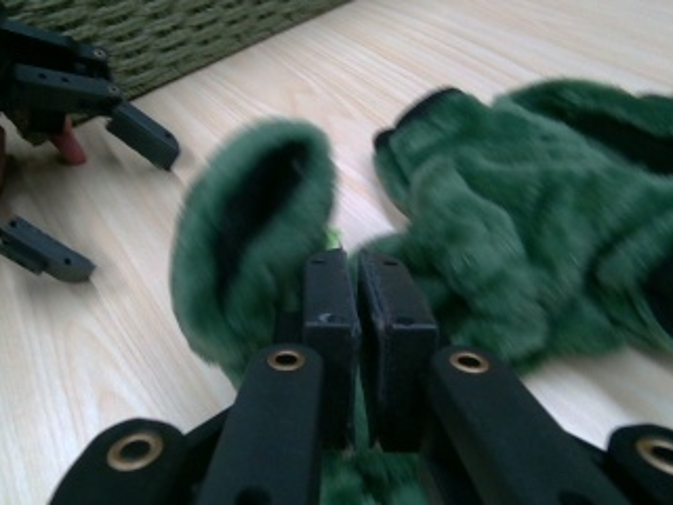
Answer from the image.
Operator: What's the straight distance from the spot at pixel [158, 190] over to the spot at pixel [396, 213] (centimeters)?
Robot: Roughly 13.5 centimeters in a straight line.
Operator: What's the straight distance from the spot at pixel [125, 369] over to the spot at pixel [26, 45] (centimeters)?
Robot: Roughly 16.9 centimeters in a straight line.
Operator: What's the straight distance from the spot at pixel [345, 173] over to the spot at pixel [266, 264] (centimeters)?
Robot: Roughly 16.0 centimeters in a straight line.
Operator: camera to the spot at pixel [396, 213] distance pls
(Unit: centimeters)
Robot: About 22.9 centimeters from the camera.
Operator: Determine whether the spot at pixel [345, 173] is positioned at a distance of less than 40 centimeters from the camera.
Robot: Yes.
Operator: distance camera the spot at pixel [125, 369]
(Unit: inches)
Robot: I'd estimate 7.5 inches.
